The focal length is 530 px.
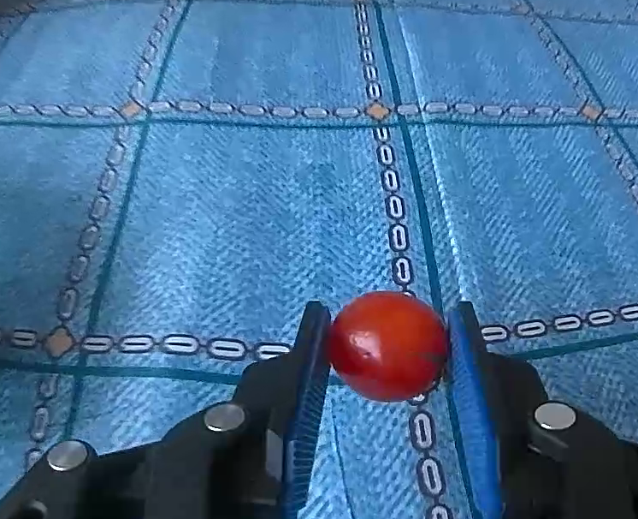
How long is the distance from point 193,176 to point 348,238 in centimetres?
7.3

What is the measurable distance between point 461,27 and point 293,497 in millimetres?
319

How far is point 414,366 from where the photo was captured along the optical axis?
0.111 metres

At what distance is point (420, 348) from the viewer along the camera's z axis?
111 millimetres

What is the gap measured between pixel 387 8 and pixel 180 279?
0.797 feet

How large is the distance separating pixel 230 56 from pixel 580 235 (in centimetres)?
20.7

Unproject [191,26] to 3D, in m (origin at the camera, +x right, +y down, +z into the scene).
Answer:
(-0.082, -0.139, 0.296)

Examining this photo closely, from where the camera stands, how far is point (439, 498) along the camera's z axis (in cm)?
14.9

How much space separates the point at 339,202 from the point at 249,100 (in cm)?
8.0

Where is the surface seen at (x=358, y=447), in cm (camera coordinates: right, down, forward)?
(1.1, 6.0, 16.0)

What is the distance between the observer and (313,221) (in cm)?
21.5

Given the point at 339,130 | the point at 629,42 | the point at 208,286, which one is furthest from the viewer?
the point at 629,42

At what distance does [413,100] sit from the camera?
0.264m

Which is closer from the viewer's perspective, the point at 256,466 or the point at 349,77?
the point at 256,466

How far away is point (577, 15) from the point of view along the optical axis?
1.120 feet

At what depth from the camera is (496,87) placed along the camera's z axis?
273mm

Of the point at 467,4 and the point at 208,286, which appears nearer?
the point at 208,286

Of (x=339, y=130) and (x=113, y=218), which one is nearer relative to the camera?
(x=113, y=218)

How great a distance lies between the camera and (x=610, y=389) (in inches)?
6.64

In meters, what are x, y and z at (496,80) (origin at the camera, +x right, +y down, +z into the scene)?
(0.101, -0.102, 0.278)

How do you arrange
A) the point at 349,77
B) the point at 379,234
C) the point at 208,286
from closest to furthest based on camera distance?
the point at 208,286 < the point at 379,234 < the point at 349,77

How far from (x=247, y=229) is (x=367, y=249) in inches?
1.89

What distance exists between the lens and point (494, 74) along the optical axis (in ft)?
0.926
